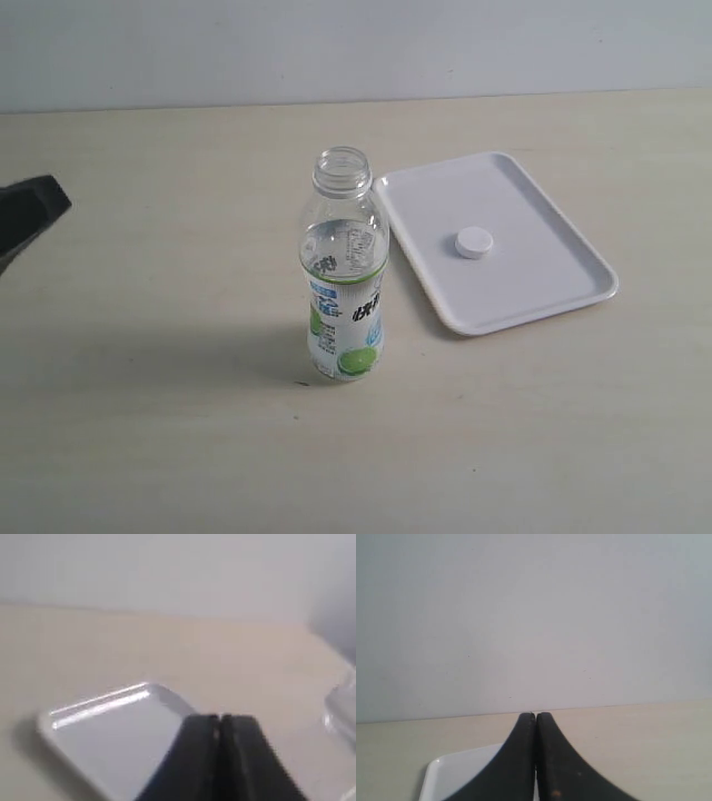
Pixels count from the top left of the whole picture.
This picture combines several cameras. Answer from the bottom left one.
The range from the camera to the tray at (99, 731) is fifty-eight centimetres.
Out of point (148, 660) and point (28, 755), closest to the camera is point (28, 755).
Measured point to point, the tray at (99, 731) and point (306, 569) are fifty-four centimetres apart.
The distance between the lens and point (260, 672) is eighty-five centimetres.
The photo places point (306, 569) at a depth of ninety-nine centimetres.
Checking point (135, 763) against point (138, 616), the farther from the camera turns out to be point (138, 616).
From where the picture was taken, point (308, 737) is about thirty centimetres away.
